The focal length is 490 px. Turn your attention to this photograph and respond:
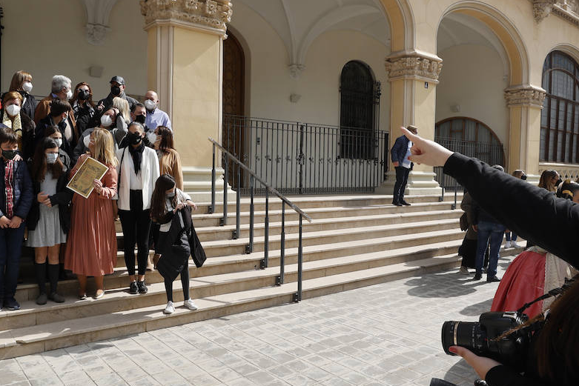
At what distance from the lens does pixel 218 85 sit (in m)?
7.86

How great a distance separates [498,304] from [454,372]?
2.49 feet

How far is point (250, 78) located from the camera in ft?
45.7

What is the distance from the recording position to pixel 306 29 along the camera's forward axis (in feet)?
47.9

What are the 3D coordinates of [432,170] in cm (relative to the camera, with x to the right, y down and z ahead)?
(350, -56, 1271)

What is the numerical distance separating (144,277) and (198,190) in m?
2.19

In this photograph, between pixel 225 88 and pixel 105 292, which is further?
pixel 225 88

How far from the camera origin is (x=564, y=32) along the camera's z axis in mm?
17765

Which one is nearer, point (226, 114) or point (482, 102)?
point (226, 114)

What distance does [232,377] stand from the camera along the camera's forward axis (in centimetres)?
387

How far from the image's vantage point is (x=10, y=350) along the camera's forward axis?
3.94 meters

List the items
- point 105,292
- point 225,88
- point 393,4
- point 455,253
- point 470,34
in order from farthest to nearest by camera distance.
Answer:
point 470,34, point 225,88, point 393,4, point 455,253, point 105,292

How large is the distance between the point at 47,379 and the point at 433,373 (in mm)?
3102

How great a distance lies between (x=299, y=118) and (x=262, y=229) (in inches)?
320

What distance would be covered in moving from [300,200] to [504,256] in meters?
4.27

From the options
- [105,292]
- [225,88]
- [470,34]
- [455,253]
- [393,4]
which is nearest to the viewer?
[105,292]

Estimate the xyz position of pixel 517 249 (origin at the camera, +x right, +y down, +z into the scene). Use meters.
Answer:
(4.62, 1.15, 10.71)

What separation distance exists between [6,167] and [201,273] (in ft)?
8.80

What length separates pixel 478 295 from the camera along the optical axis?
23.5ft

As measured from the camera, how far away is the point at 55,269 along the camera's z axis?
4695 millimetres

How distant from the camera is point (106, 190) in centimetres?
479

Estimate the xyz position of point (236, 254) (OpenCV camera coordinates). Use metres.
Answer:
(-0.77, 0.86, 6.80)
